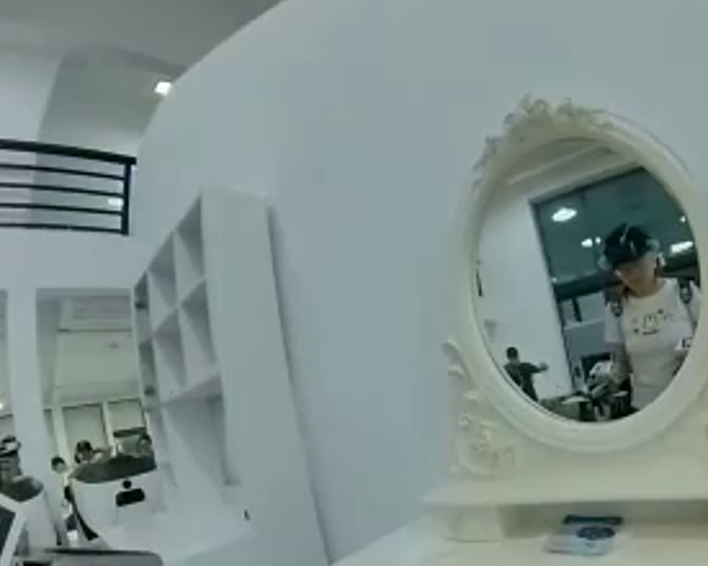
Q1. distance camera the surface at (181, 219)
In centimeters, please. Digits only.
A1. 154.0

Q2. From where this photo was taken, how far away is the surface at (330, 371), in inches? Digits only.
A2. 46.2

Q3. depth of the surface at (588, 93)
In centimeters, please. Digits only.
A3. 68.8

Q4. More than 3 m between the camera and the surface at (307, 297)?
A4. No.

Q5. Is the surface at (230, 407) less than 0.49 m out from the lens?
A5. No.

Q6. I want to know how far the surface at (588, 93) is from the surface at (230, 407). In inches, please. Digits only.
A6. 48.0

